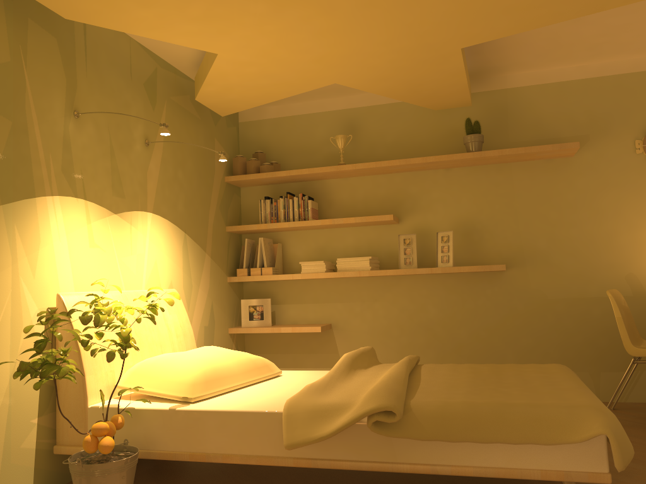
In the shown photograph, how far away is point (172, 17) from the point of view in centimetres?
261

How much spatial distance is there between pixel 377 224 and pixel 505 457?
98.0 inches

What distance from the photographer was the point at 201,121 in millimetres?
4132

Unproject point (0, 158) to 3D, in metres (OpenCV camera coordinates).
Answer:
(-1.36, -0.35, 2.37)

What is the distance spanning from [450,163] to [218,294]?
6.52 ft

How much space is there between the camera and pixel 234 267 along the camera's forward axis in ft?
14.9

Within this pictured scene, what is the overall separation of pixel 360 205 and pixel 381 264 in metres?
0.50

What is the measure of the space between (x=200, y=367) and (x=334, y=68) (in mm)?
1859

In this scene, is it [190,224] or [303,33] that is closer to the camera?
[303,33]

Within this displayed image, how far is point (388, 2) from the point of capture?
2551 millimetres

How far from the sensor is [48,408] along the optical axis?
8.35 feet

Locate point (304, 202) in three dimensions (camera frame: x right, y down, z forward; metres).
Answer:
(-0.14, -0.31, 4.34)

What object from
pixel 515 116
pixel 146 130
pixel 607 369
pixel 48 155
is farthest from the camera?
pixel 515 116

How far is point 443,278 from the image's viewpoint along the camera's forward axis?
4.23 meters

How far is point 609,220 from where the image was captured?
394 centimetres

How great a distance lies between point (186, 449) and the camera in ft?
7.67

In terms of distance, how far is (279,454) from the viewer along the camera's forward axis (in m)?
2.22

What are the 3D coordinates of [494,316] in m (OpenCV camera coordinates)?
(1.26, 0.55, 4.11)

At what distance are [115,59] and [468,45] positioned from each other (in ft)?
6.48

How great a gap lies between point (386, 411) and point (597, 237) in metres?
2.66

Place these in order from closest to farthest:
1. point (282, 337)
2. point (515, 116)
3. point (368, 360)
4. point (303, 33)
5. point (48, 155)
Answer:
point (48, 155), point (303, 33), point (368, 360), point (515, 116), point (282, 337)

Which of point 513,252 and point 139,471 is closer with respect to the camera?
point 139,471

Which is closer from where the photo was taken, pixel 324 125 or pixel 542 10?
pixel 542 10
